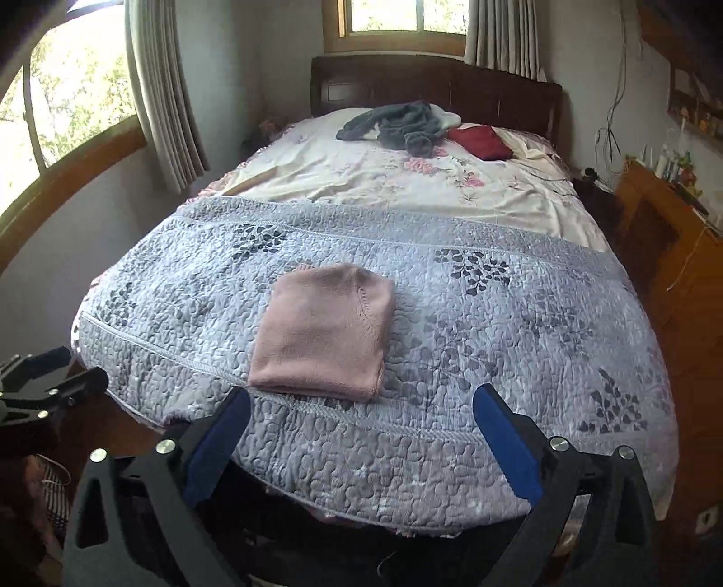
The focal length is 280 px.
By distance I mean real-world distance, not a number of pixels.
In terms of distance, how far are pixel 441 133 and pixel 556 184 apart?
67.6 cm

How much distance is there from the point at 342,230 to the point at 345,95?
1.539 metres

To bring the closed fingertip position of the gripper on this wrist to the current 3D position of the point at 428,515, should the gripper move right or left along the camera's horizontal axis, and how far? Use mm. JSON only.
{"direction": "right", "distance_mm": 93}

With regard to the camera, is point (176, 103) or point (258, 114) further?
point (258, 114)

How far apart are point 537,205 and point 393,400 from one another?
91.4cm

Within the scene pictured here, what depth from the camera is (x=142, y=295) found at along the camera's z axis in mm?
583

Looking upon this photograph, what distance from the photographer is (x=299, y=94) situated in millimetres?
1683

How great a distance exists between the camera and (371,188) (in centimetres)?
96.2

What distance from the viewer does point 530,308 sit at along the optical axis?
1.722ft

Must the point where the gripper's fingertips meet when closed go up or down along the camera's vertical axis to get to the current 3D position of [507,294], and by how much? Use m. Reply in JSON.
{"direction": "up", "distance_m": 0.068}

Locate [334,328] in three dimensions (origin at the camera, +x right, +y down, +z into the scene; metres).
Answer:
(-0.045, 0.033, 0.468)

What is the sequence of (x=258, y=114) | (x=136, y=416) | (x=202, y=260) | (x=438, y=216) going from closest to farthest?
(x=136, y=416), (x=202, y=260), (x=438, y=216), (x=258, y=114)

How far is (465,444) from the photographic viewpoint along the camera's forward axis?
366 millimetres

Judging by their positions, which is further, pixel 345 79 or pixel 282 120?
pixel 282 120

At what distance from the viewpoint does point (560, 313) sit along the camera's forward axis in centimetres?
50.6

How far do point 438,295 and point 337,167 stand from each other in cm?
80.1

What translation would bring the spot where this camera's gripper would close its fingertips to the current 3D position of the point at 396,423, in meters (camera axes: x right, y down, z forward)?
(0.054, 0.142, 0.273)

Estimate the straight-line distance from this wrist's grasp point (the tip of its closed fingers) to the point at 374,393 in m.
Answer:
0.291

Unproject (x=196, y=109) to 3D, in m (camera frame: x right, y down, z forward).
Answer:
(-1.036, -1.254, 1.180)

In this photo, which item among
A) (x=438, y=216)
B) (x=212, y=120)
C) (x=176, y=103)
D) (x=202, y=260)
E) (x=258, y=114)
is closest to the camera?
(x=202, y=260)

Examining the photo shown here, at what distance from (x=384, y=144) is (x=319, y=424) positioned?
1.327 m

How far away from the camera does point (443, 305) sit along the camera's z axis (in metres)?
0.558

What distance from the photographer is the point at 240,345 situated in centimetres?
49.5

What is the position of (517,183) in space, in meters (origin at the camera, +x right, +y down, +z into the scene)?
(0.677, -0.542, 0.977)

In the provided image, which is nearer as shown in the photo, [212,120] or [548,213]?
[548,213]

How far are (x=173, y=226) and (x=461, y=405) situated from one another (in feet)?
3.370

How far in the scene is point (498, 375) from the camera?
0.434 metres
